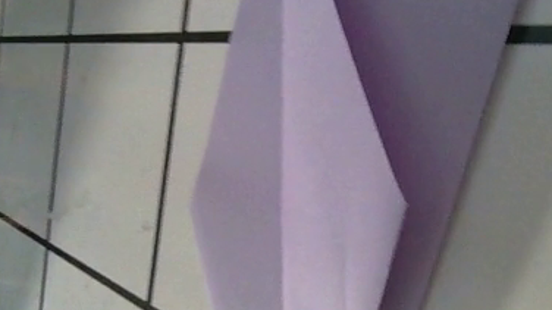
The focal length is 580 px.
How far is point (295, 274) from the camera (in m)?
0.163
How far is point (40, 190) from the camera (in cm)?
29.3
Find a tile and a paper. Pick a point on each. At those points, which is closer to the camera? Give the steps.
Tile: at (118, 106), depth ≈ 23.7 cm
Paper: at (375, 15), depth ≈ 14.6 cm
Comparison: 14.6 < 23.7
Answer: paper
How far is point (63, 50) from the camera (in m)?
0.276
